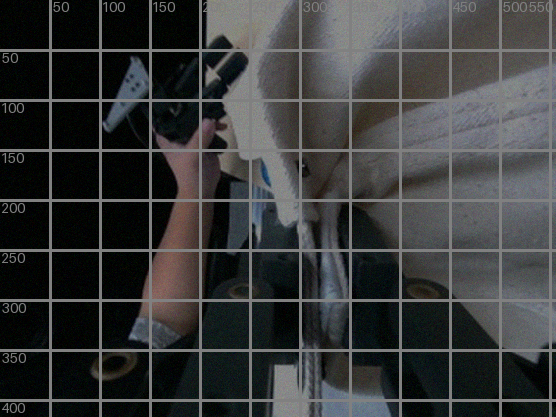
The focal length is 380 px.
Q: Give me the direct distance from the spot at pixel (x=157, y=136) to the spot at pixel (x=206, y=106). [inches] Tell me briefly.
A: Around 3.0 inches.
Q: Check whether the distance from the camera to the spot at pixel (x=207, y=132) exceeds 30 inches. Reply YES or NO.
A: NO
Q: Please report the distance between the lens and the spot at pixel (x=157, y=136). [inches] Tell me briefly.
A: 18.4 inches from the camera.
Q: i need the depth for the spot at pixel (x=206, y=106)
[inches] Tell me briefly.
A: Roughly 17.3 inches from the viewpoint.
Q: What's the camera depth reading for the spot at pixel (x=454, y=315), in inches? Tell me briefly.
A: That's 2.6 inches.
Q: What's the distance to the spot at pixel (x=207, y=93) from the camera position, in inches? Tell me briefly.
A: Looks like 17.3 inches.
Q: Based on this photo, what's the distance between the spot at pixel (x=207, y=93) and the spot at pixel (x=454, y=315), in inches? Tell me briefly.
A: The distance is about 16.5 inches.
